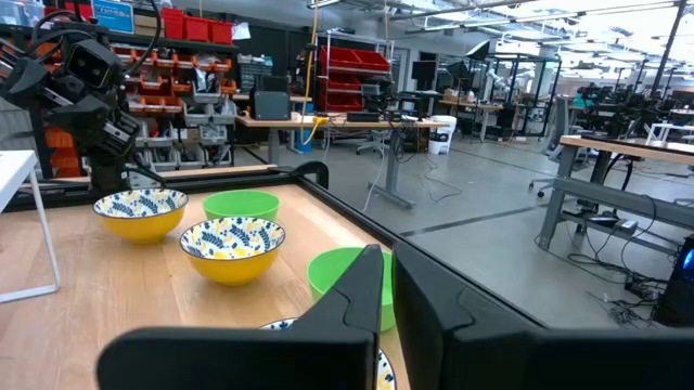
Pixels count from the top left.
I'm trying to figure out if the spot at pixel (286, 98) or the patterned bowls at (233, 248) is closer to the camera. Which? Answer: The patterned bowls at (233, 248).
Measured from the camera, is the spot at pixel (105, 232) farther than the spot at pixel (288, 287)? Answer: Yes.
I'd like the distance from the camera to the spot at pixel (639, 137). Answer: Approx. 2.30 meters.
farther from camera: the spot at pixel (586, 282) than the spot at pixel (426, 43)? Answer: No.
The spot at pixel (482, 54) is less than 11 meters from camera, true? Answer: Yes.
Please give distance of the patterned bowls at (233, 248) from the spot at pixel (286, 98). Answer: Approx. 2.27 meters.
